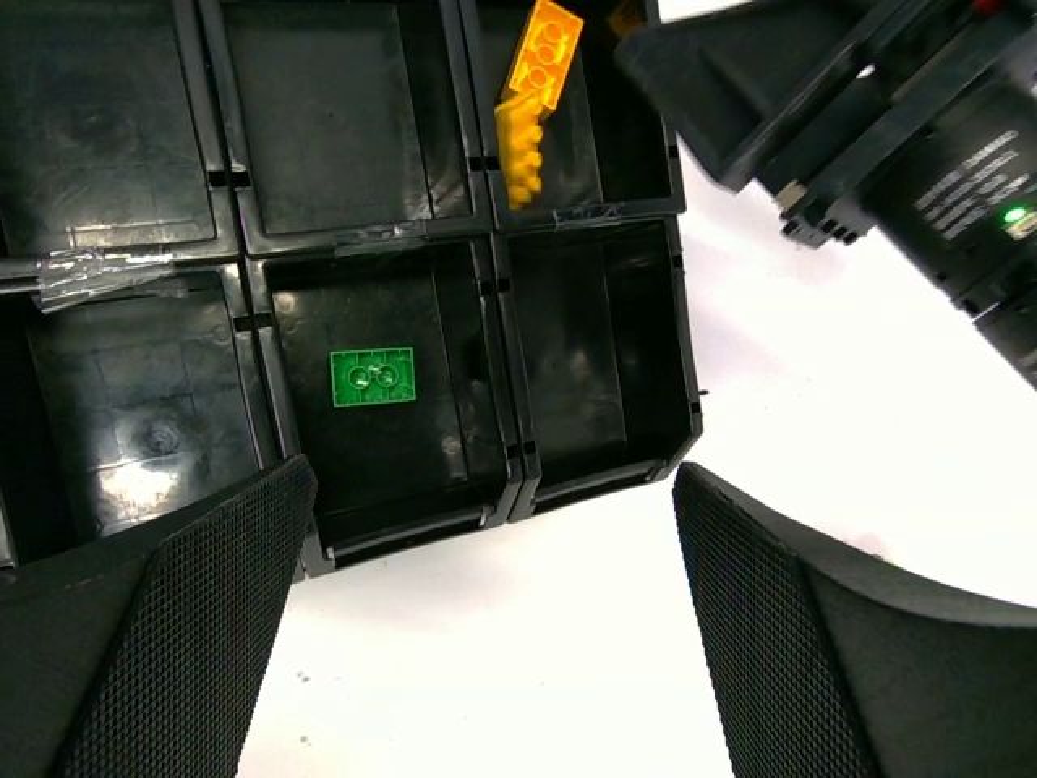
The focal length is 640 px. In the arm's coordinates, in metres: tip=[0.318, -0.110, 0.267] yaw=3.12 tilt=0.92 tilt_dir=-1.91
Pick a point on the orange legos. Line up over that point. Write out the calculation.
Orange legos: pixel (543, 55)
Where the gripper would land: (352, 410)
Gap right in the image ≈ 0.113 m
Gap up in the image ≈ 0.225 m
Image right, in the arm's axes = (cos(yaw), sin(yaw)) = (cos(3.12), sin(3.12)) = (-1.000, 0.022)
Image up, in the arm's axes = (-sin(yaw), cos(yaw)) = (-0.022, -1.000)
Move = gap right · image right + gap up · image up = 0.113 · (-1.000, 0.022) + 0.225 · (-0.022, -1.000) = (-0.118, -0.223) m
Goal = tip + move = (0.318, -0.110) + (-0.118, -0.223) = (0.200, -0.333) m
Length of the move = √((-0.118)² + (-0.223)²) = 0.252 m
Lined up before the move (within 0.02 m)? 0.252 ≥ 0.02, so no
